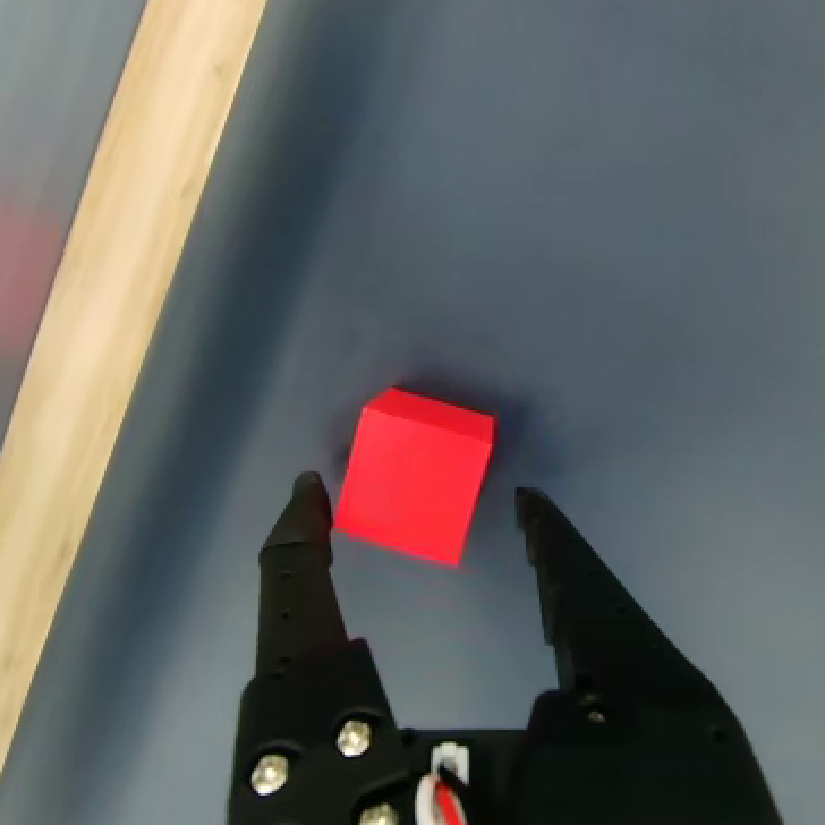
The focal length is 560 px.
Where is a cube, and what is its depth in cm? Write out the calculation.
Location: (415, 477)
Edge pixels: (349, 456), (480, 494)
Size in pixels = sqrt((480 - 349)**2 + (494 - 456)**2) = 136 px
Actual size ~ 3.3 cm
Distance from the camera = focal length * actual size / size in pixels = 560 * 3.3 / 136 = 13.6 cm
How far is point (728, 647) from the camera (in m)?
0.158
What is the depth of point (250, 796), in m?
0.072
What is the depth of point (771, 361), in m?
0.145
